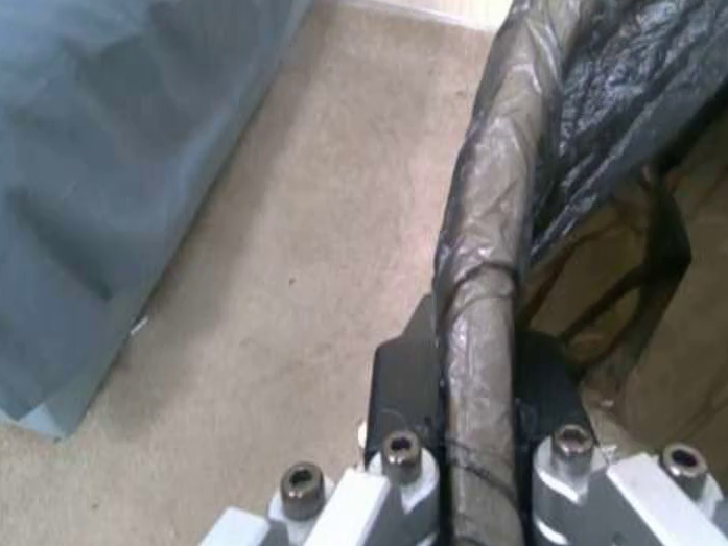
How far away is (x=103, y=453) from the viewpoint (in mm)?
550

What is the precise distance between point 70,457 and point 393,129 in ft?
1.777

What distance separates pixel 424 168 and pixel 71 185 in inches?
19.28

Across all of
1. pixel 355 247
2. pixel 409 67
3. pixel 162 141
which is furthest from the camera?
pixel 409 67

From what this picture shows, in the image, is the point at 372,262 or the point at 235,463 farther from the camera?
the point at 372,262

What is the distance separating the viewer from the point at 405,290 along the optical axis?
25.80 inches

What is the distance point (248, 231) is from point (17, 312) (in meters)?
0.354

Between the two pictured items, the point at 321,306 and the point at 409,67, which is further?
the point at 409,67

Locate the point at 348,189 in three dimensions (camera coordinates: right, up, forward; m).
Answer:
(-0.021, 0.088, 0.755)

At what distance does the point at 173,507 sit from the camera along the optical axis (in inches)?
20.40

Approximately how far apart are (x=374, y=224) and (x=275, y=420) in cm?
25.3

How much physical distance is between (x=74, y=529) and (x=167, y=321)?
19.3cm

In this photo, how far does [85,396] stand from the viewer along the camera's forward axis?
565 mm

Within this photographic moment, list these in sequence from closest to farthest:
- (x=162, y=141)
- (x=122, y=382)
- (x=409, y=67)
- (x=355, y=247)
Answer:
1. (x=162, y=141)
2. (x=122, y=382)
3. (x=355, y=247)
4. (x=409, y=67)

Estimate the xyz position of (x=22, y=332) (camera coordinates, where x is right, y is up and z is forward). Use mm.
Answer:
(-237, -32, 381)

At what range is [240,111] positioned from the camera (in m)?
0.667

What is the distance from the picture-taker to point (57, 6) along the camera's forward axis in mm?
403

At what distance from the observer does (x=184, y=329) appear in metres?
0.628

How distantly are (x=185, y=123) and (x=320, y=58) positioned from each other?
446 mm

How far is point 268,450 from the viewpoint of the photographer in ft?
1.796

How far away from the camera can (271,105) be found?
0.855 meters

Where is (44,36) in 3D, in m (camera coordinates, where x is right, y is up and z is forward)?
(-0.222, 0.124, 0.389)
